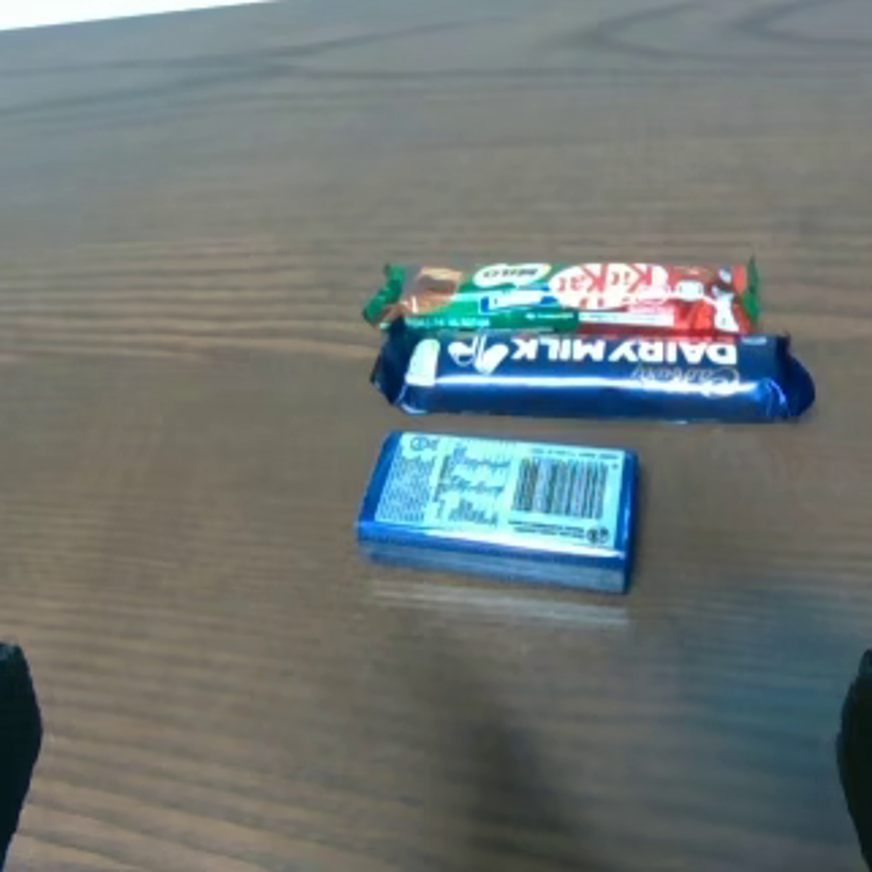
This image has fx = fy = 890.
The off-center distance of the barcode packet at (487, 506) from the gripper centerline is 16mm right.
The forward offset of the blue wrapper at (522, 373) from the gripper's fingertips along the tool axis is 195mm.
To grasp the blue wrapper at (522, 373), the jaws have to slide right.
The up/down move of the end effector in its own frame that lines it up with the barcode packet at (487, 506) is 70mm down.
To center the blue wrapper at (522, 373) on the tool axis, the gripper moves 31mm right and 54mm down.
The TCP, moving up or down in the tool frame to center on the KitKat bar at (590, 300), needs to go 38mm down.
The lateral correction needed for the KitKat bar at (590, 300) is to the right.
